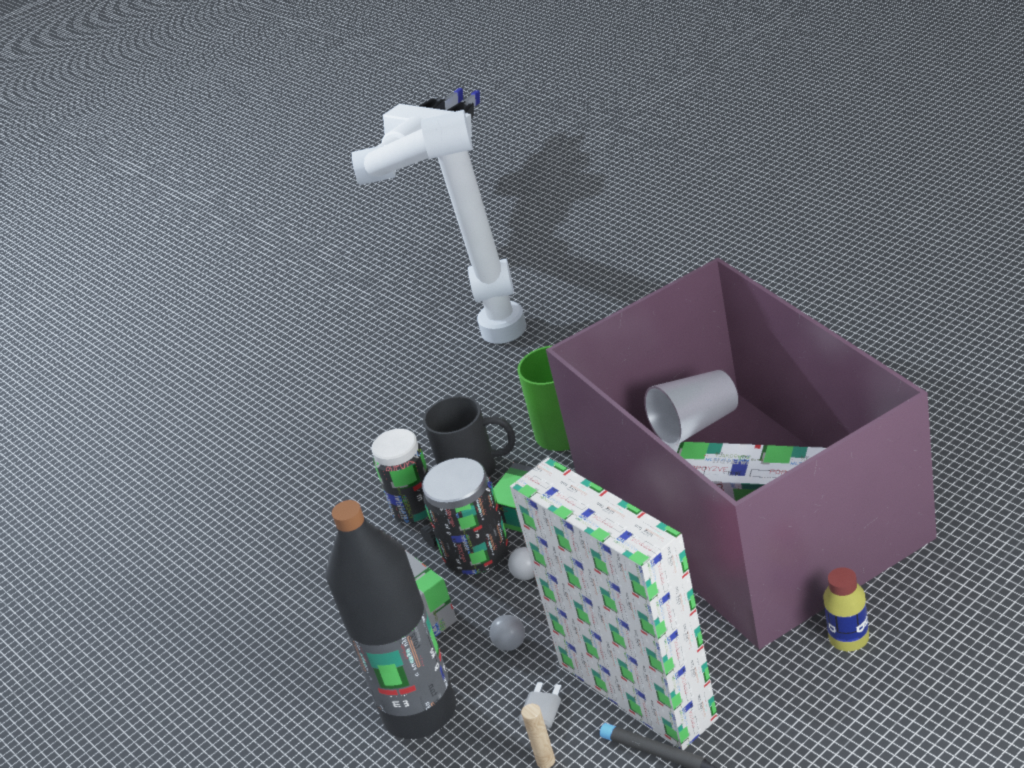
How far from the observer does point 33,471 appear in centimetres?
233.7

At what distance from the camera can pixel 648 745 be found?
1.695 meters

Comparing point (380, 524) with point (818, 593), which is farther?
point (380, 524)

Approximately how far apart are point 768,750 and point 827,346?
0.478m

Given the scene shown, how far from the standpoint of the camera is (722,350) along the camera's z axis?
82.10 inches

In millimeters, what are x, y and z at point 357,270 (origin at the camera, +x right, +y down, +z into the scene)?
(-250, -184, 2586)

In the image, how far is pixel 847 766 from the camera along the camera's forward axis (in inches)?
64.54

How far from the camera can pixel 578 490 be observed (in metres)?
1.634

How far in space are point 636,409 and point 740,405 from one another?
0.514ft

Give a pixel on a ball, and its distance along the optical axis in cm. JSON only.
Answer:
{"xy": [507, 632], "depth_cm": 183.7}

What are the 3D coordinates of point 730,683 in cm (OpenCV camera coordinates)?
(24.0, 32.9, 175.7)

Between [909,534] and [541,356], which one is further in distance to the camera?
[541,356]

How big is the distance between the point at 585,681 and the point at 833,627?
282 millimetres

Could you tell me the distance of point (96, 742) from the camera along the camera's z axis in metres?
1.885

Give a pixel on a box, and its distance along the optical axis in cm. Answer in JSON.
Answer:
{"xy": [617, 600], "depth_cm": 161.5}

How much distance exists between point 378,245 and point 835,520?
3.669 feet

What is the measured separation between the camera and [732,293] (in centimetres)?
201.4

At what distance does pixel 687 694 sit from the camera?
166.5 centimetres

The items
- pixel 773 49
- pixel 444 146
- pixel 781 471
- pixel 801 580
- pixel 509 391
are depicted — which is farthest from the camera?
pixel 773 49
